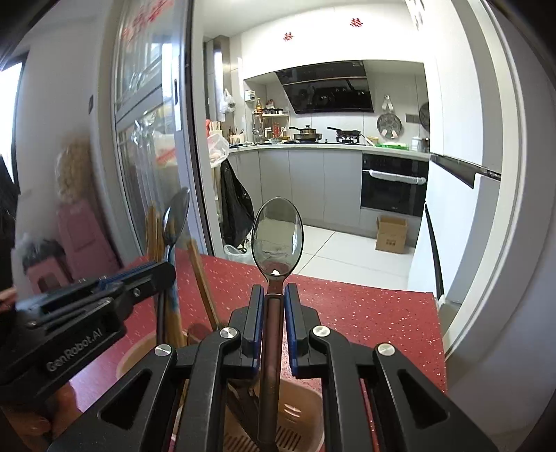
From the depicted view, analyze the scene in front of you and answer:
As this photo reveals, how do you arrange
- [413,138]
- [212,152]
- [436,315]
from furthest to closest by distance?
[413,138] > [212,152] > [436,315]

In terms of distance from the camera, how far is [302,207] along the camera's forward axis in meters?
2.030

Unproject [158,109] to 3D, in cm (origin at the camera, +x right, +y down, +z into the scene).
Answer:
(-34.9, -39.3, 50.1)

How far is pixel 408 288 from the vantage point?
1030 millimetres

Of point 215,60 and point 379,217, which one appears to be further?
point 215,60

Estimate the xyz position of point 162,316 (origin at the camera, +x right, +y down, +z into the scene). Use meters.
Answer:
(-0.086, 0.063, 0.145)

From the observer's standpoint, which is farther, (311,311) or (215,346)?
(311,311)

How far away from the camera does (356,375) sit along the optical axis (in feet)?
0.178

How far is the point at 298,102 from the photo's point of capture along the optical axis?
6.609 ft

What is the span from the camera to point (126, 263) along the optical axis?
1050 millimetres

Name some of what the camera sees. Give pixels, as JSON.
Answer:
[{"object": "holder", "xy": [298, 417]}]

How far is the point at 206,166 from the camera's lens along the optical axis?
0.530 meters

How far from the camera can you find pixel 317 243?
1.760 metres

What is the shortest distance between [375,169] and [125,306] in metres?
1.760

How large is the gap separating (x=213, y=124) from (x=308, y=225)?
1484 mm

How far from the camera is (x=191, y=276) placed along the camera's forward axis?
465mm

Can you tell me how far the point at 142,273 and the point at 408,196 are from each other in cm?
177.1

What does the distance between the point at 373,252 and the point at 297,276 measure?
51.97 inches
